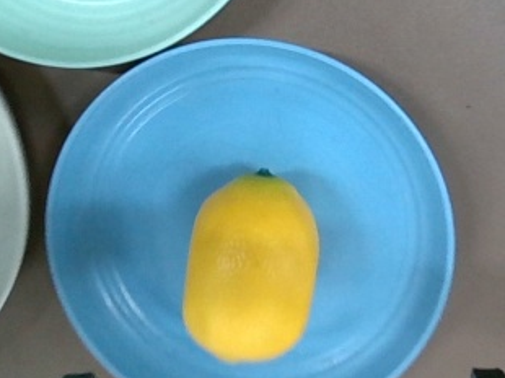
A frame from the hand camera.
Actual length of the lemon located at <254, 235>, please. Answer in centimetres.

Approximately 8.6 cm.

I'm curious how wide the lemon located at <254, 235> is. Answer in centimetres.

Best guess: 5.6 cm.

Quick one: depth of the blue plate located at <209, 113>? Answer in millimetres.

About 308 mm from the camera.

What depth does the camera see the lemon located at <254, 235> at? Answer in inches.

10.6 in from the camera.

